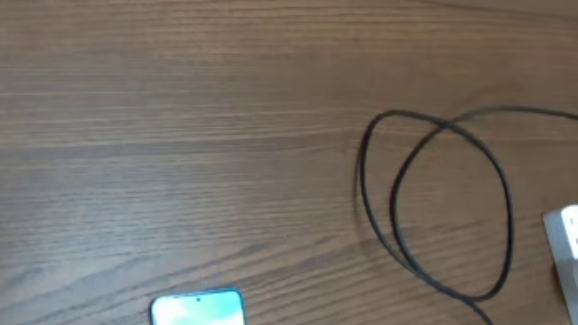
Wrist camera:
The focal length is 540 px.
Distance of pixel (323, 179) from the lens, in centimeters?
I'd say 51.9cm.
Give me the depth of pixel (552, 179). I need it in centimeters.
Pixel (552, 179) sits about 67.3cm away.
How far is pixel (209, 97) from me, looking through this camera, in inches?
Close to 19.2in.
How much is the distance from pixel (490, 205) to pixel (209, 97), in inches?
That's roughly 13.1in.
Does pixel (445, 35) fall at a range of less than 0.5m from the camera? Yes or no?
no
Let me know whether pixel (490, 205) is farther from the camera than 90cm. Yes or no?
no
